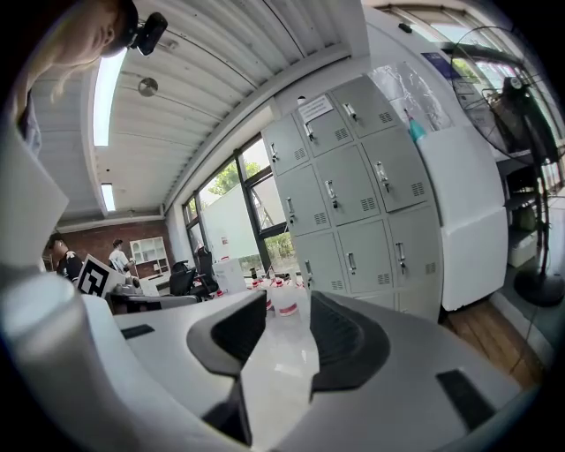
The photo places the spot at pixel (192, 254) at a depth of 330 cm.
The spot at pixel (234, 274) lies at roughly 173 cm from the camera.
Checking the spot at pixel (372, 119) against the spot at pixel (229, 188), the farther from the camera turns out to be the spot at pixel (229, 188).
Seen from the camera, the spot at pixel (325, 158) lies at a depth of 75 cm.
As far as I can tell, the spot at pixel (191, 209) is 325 cm from the camera.
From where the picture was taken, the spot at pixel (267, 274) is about 183 cm away.
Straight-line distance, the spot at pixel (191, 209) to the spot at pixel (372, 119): 411 cm.
